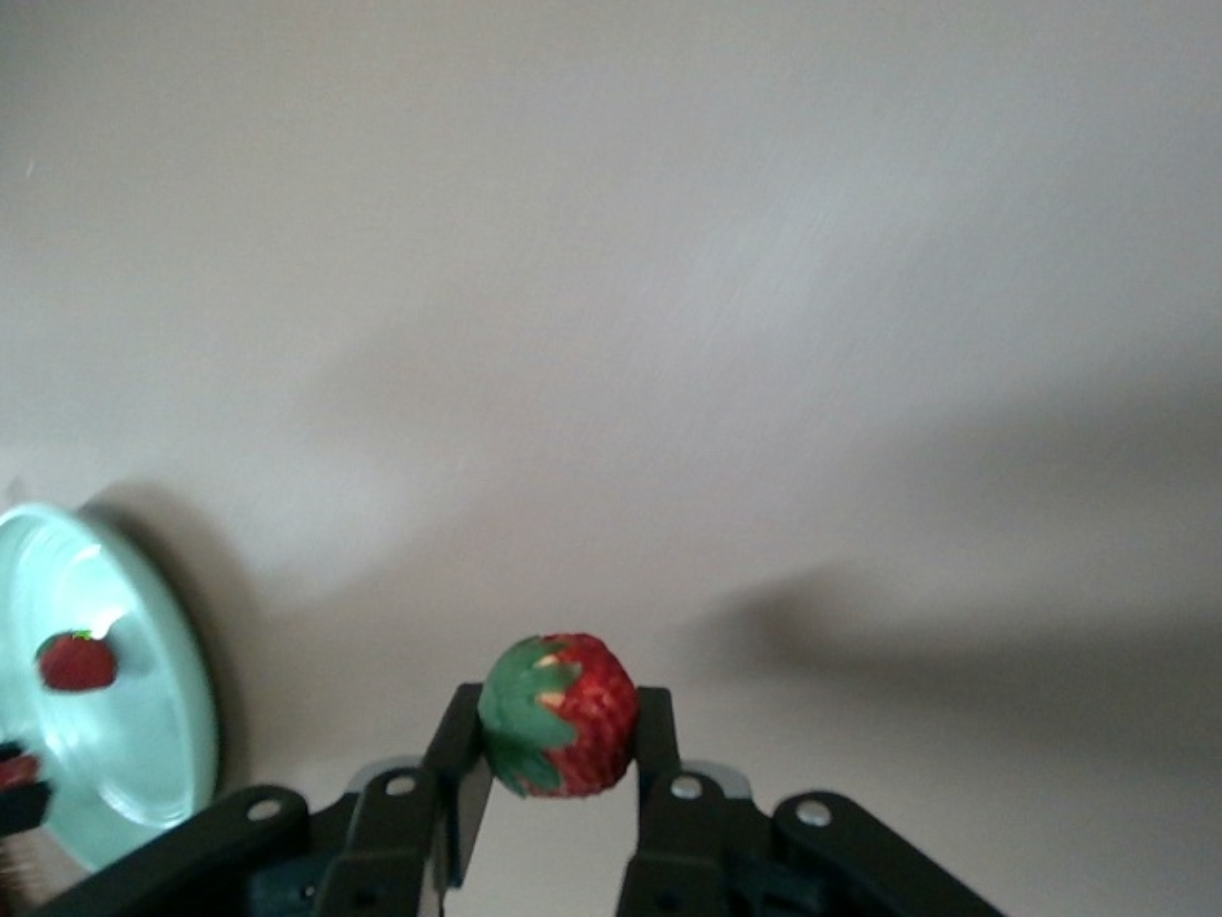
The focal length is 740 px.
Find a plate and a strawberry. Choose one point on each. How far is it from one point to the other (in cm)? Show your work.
Plate: at (128, 749), depth ≈ 37.2 cm
Strawberry: at (558, 698), depth ≈ 13.8 cm
Difference in the image plane ≈ 25.8 cm
Depth difference = 37.2 − 13.8 = 23.4 cm
Distance = √(difference in the image plane² + depth difference²) = √(25.8² + 23.4²) = 34.8 cm
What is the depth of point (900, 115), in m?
0.171
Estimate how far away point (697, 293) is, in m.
0.202
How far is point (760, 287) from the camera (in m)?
0.193
